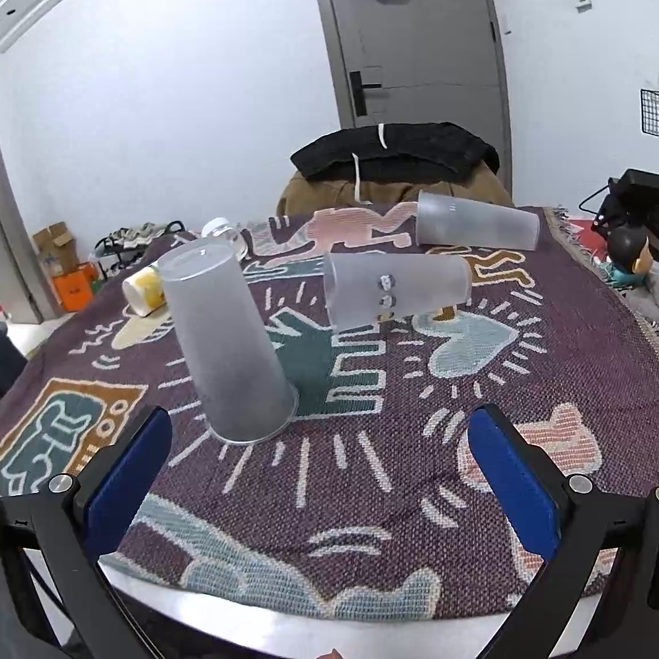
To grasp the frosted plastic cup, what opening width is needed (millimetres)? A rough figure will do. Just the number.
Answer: 65
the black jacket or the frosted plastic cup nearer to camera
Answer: frosted plastic cup
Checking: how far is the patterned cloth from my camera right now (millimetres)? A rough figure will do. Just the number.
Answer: 240
